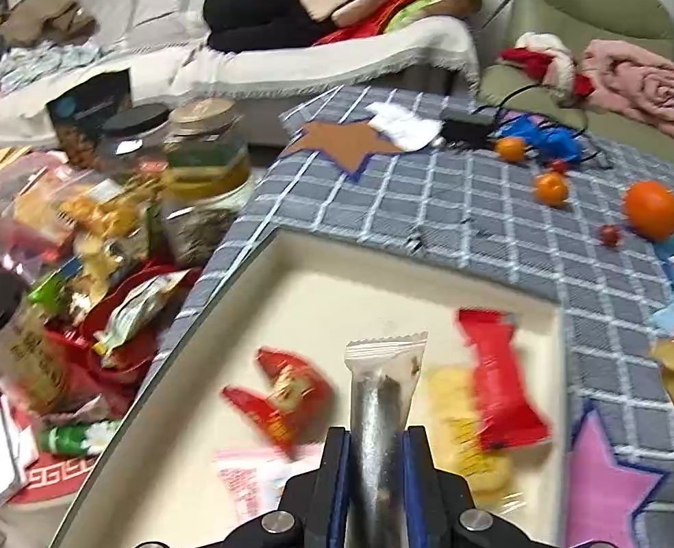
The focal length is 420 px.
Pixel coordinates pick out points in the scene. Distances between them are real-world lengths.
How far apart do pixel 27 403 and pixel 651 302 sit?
0.663 m

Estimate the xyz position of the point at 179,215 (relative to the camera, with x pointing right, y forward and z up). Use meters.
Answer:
(-0.178, 0.454, 0.070)

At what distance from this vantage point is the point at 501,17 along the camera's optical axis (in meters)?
1.373

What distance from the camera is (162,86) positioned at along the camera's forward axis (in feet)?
4.303

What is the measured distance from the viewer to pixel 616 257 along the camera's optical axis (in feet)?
1.139

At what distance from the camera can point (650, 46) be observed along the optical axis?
118.1cm

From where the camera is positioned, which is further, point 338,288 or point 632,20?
point 632,20

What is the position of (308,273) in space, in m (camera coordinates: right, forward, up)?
(-0.021, 0.306, 0.000)

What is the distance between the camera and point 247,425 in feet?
0.697

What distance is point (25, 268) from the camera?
0.453 meters

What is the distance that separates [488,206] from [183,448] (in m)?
0.343

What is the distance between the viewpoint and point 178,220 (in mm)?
456

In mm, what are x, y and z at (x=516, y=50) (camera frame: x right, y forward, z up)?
(522, 1081, 709)

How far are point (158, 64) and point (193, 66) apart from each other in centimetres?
18.6

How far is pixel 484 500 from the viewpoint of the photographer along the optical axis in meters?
0.169

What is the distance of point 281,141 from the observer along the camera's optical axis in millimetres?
1371

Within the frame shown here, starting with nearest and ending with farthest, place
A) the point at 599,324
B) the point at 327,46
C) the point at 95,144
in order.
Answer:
the point at 599,324, the point at 95,144, the point at 327,46

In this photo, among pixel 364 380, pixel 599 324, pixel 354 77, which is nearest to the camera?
pixel 364 380

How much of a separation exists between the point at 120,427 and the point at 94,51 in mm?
2298

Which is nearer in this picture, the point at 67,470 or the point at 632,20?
the point at 67,470

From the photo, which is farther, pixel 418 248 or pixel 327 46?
pixel 327 46

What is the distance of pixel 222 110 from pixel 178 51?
51.59 inches

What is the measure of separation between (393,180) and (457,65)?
0.816 meters
